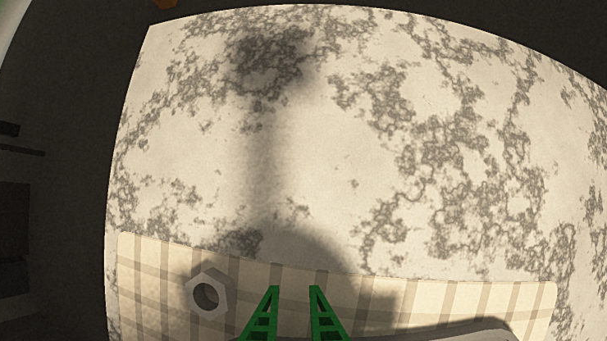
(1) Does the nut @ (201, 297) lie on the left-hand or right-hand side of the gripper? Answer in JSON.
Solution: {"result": "left"}
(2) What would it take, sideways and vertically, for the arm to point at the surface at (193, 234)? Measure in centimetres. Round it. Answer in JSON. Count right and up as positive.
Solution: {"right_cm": -6, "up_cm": 1}
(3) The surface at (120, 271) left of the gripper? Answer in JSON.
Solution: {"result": true}
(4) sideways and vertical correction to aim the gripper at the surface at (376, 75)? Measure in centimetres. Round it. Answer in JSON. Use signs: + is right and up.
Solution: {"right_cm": 5, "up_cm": 10}
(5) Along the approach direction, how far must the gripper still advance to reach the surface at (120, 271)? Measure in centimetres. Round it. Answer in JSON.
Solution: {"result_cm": 2}
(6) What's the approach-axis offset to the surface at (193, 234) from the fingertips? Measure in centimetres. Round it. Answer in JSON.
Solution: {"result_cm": 3}
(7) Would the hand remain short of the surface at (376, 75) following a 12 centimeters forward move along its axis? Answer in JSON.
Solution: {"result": false}
